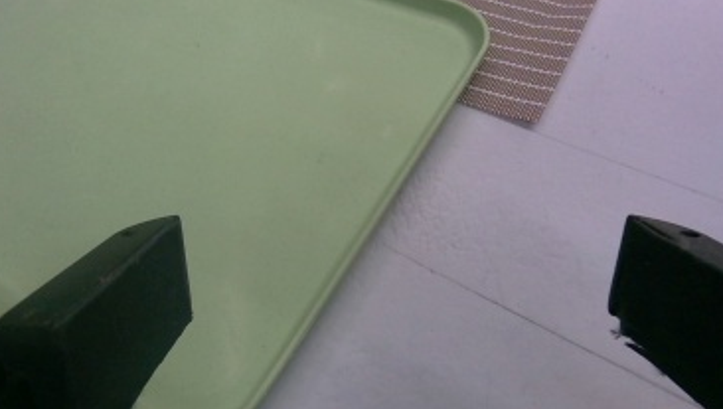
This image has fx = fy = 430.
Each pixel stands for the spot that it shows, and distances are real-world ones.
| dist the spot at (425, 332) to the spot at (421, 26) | 7.1 inches. |
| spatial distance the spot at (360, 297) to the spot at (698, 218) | 6.0 inches. |
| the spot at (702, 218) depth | 7.4 inches. |
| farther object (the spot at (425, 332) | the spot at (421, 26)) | The spot at (421, 26). |
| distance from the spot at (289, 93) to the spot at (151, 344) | 7.4 inches. |
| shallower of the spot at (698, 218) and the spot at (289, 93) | The spot at (698, 218). |
